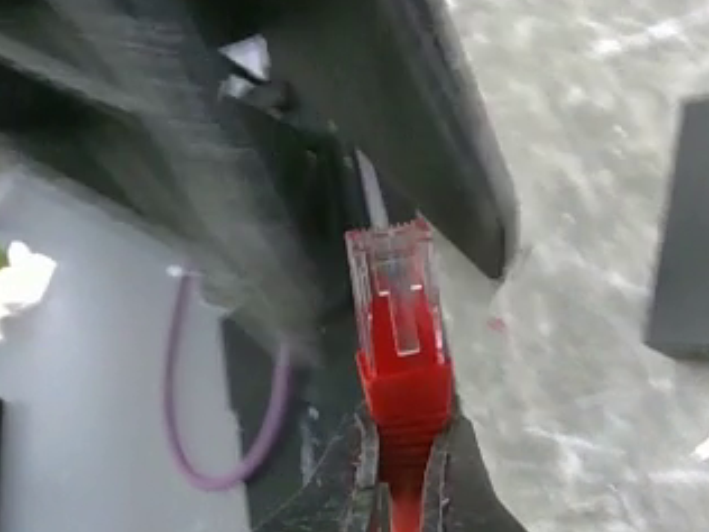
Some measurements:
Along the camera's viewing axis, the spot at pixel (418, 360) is 12.9cm out.
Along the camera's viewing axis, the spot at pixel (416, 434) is 13.1cm out.
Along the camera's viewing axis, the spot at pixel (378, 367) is 13.0cm out.
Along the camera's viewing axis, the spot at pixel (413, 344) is 12.9cm out.
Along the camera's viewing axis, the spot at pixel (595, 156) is 39.5cm out.
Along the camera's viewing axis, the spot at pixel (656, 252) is 35.7cm out.
